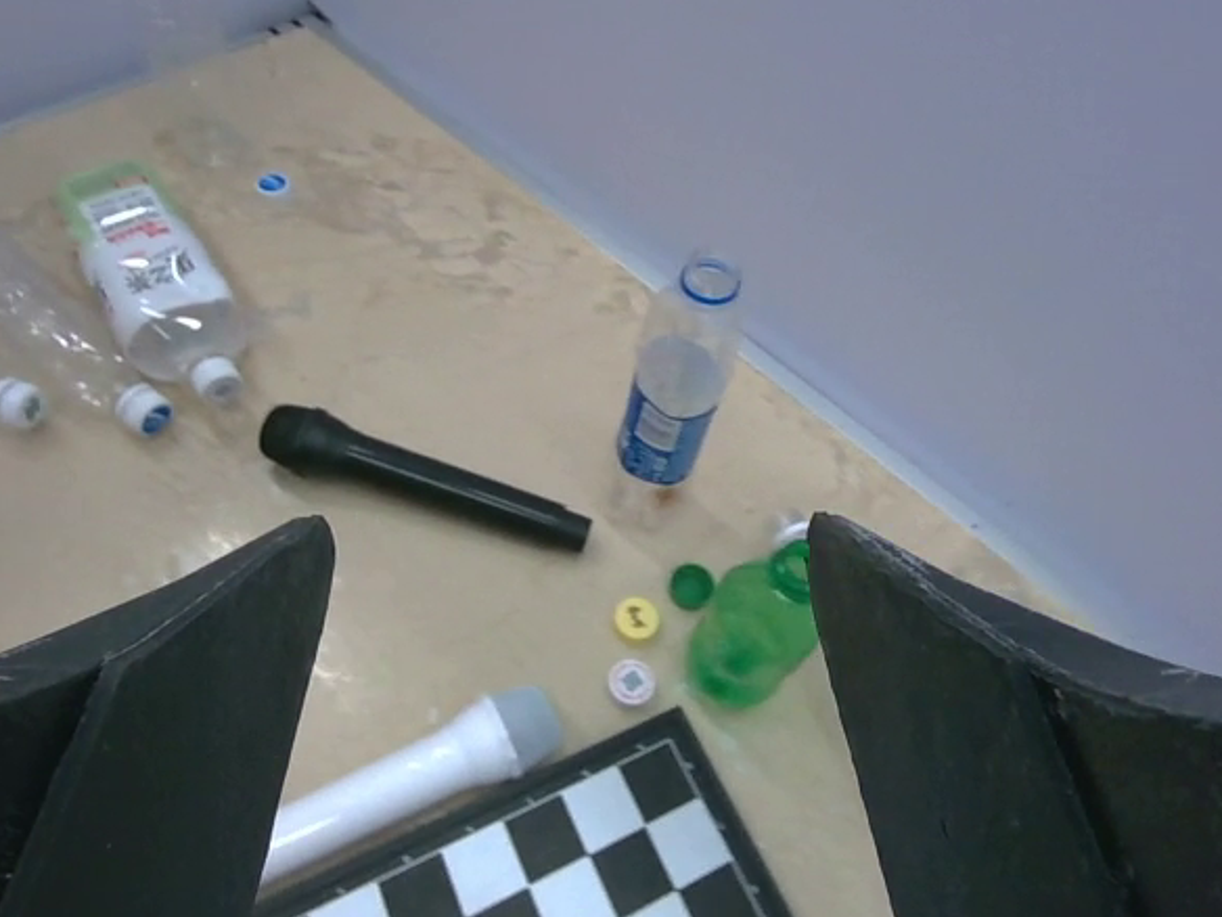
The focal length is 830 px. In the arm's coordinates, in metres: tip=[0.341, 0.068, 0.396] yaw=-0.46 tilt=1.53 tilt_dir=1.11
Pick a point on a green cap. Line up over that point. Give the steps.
Green cap: pixel (691, 580)
Spot straight below the gripper: (493, 880)
Error right in the picture ≈ 0.124 m
Error up in the picture ≈ 0.187 m
Picture right, in the arm's axes = (cos(yaw), sin(yaw)) = (cos(-0.46), sin(-0.46)) = (0.896, -0.444)
Picture up, in the arm's axes = (-sin(yaw), cos(yaw)) = (0.444, 0.896)
Move = error right × picture right + error up × picture up = 0.124 × (0.896, -0.444) + 0.187 × (0.444, 0.896) = (0.194, 0.112) m
Target = tip + move = (0.341, 0.068) + (0.194, 0.112) = (0.535, 0.180) m
Length of the move = √(0.194² + 0.112²) = 0.224 m
Lined up before the move (within 0.02 m)? 0.224 ≥ 0.02, so no
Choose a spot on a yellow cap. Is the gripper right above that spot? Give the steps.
Yellow cap: pixel (635, 616)
Spot straight below the gripper: (493, 880)
Error right in the picture ≈ 0.082 m
Error up in the picture ≈ 0.158 m
Picture right, in the arm's axes = (cos(yaw), sin(yaw)) = (cos(-0.46), sin(-0.46)) = (0.896, -0.444)
Picture up, in the arm's axes = (-sin(yaw), cos(yaw)) = (0.444, 0.896)
Move = error right × picture right + error up × picture up = 0.082 × (0.896, -0.444) + 0.158 × (0.444, 0.896) = (0.144, 0.105) m
Target = tip + move = (0.341, 0.068) + (0.144, 0.105) = (0.485, 0.173) m
Length of the move = √(0.144² + 0.105²) = 0.178 m
Lined up (within 0.02 m)? 0.178 ≥ 0.02, so no
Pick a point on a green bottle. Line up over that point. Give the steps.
Green bottle: pixel (756, 633)
Spot straight below the gripper: (493, 880)
Error right in the picture ≈ 0.127 m
Error up in the picture ≈ 0.104 m
Picture right, in the arm's axes = (cos(yaw), sin(yaw)) = (cos(-0.46), sin(-0.46)) = (0.896, -0.444)
Picture up, in the arm's axes = (-sin(yaw), cos(yaw)) = (0.444, 0.896)
Move = error right × picture right + error up × picture up = 0.127 × (0.896, -0.444) + 0.104 × (0.444, 0.896) = (0.160, 0.037) m
Target = tip + move = (0.341, 0.068) + (0.160, 0.037) = (0.501, 0.105) m
Length of the move = √(0.160² + 0.037²) = 0.164 m
Lined up before the move (within 0.02 m)? 0.164 ≥ 0.02, so no
